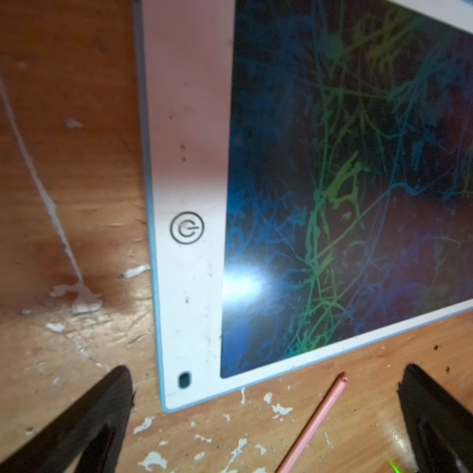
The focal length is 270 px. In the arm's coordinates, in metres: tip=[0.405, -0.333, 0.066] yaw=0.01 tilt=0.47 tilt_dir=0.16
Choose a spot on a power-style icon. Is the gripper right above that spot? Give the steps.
Power-style icon: at (187, 229)
Going straight down, the gripper lands at: (228, 312)
Error right in the image ≈ -0.015 m
Error up in the image ≈ 0.043 m
Image right, in the arm's axes = (cos(yaw), sin(yaw)) = (cos(0.01), sin(0.01)) = (1.000, 0.010)
Image up, in the arm's axes = (-sin(yaw), cos(yaw)) = (-0.010, 1.000)
Move = error right × image right + error up × image up = -0.015 × (1.000, 0.010) + 0.043 × (-0.010, 1.000) = (-0.015, 0.043) m
New position = tip + move = (0.405, -0.333) + (-0.015, 0.043) = (0.390, -0.290) m
Length of the move = √((-0.015)² + 0.043²) = 0.046 m
Lined up (within 0.02 m)? 0.046 ≥ 0.02, so no
